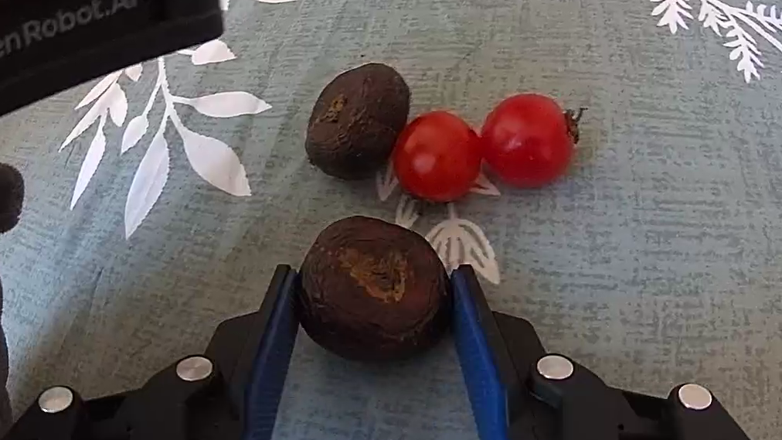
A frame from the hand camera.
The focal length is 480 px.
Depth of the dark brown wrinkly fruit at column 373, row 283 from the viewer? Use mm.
Estimated at 108 millimeters.
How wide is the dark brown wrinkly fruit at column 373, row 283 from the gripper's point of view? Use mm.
Looks like 36 millimeters.
